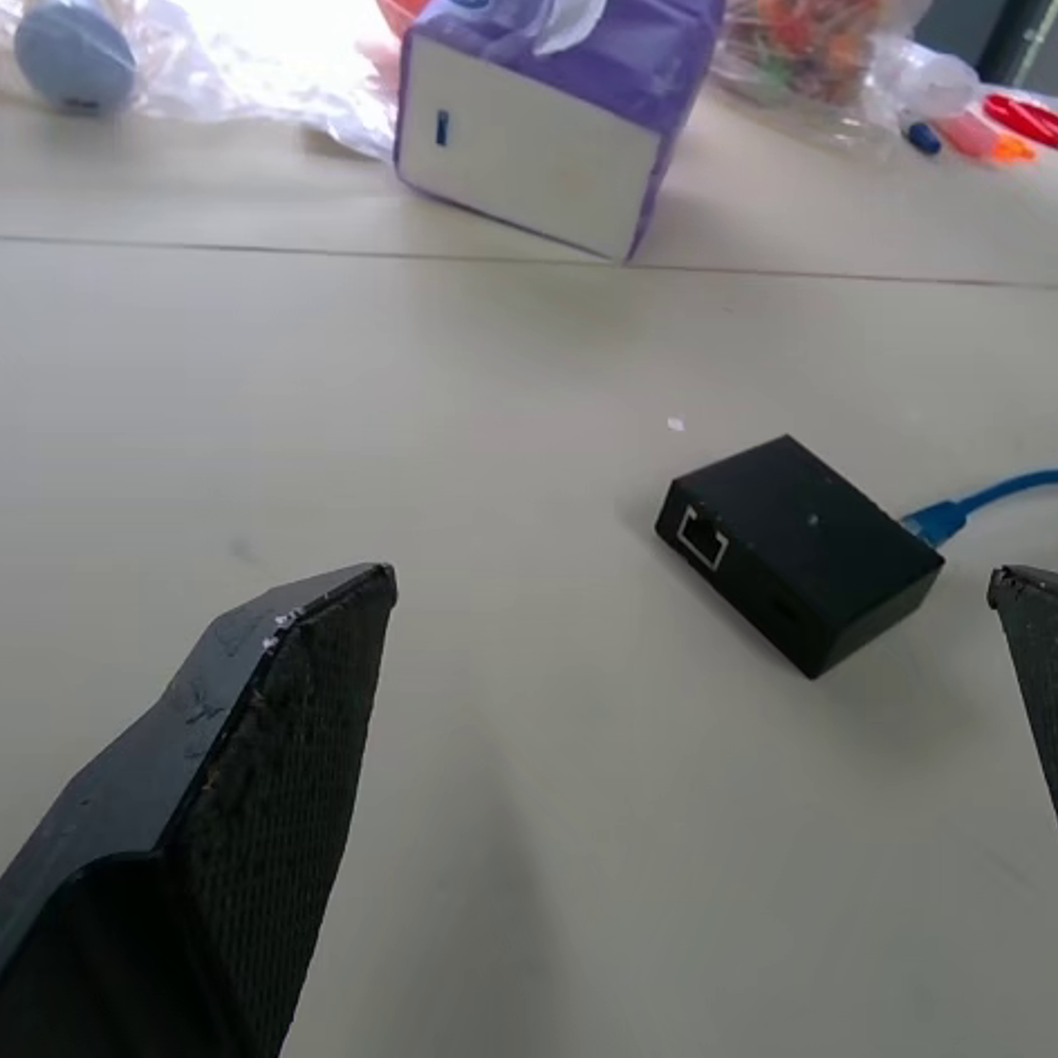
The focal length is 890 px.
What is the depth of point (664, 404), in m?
0.241
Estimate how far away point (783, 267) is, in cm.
32.7
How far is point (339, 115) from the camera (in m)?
0.294
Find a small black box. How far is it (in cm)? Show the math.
Position in the image: (821, 570)
Endpoints: (712, 464), (887, 628)
Size in the image = √((887 − 712)² + (628 − 464)²) = 240 px
True size ≈ 5.3 cm
Depth = focal length × true size ÷ size in the image = 890 × 5.3 ÷ 240 = 19.7 cm
